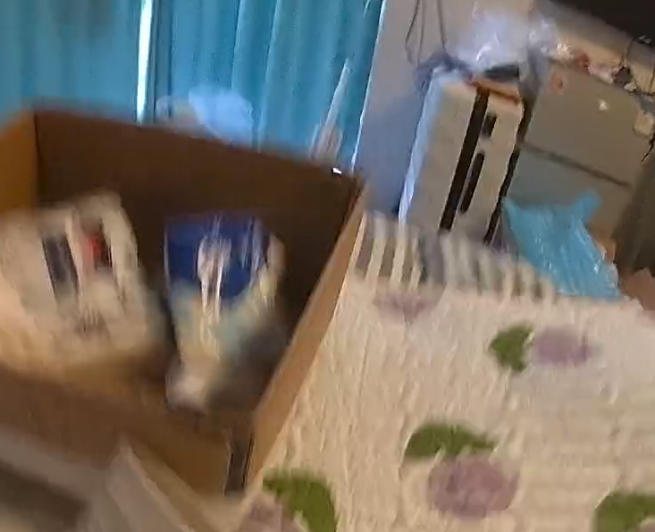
Question: In this image, which is closer: the surface at (147, 1) or the surface at (180, 380)?
Answer: The surface at (180, 380) is in front.

Question: Using depth, how far is the surface at (180, 380) from the surface at (97, 104)?
Answer: Roughly 193cm in a straight line.

Question: How far is the surface at (97, 104) from me, looking through this camera?
Answer: Its depth is about 188cm.

